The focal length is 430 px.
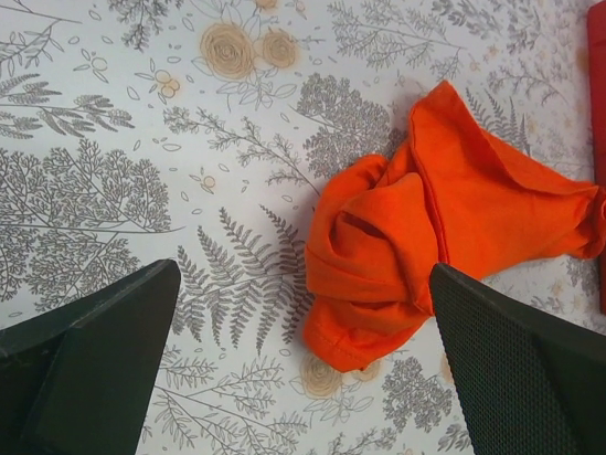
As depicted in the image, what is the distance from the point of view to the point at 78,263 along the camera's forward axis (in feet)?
0.794

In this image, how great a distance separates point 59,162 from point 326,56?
0.682 ft

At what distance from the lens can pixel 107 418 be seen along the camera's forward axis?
10.0 centimetres

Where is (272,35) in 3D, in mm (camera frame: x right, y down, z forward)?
(-23, -140, 313)

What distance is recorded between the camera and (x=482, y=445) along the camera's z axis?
105 mm

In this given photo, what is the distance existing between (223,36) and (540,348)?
11.09 inches

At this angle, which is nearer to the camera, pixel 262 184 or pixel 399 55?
pixel 262 184

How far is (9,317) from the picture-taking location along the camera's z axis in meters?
0.224

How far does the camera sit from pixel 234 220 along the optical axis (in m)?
0.291

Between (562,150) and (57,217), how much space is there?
20.82 inches

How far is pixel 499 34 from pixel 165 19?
1.187 ft

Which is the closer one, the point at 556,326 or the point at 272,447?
the point at 556,326

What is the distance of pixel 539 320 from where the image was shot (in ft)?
0.299

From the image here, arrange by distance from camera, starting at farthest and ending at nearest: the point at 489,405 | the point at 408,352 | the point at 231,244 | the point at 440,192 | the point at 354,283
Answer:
1. the point at 408,352
2. the point at 440,192
3. the point at 231,244
4. the point at 354,283
5. the point at 489,405

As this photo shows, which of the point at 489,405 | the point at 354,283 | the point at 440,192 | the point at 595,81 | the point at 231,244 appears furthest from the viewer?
the point at 595,81

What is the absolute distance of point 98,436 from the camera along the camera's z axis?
9.6 centimetres

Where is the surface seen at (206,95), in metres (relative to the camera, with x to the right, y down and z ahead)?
(-0.064, -0.088, 0.286)

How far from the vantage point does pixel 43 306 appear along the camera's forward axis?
23.2cm

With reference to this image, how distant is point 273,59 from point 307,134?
0.195ft

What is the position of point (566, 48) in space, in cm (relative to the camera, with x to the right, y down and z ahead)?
(33.0, -22.5, 53.0)

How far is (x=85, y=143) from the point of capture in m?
0.247

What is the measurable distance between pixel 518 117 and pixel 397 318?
0.311 m

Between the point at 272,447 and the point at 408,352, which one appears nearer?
the point at 272,447
